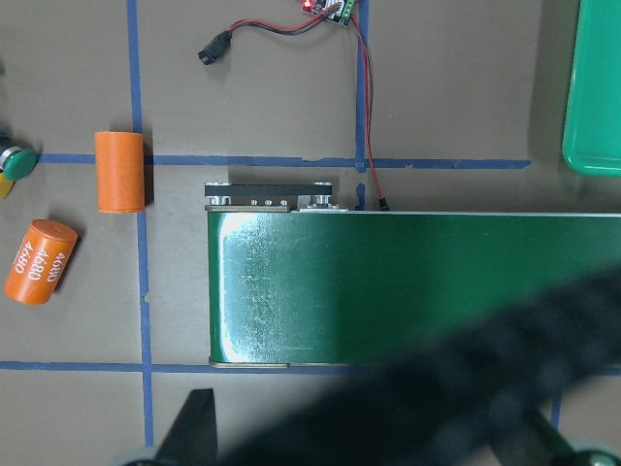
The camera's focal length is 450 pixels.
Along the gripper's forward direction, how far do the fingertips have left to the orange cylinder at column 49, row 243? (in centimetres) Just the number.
30.1
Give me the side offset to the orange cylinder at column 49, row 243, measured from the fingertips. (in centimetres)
28.5 left
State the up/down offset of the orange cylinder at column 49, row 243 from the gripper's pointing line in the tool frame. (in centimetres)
1.5 up
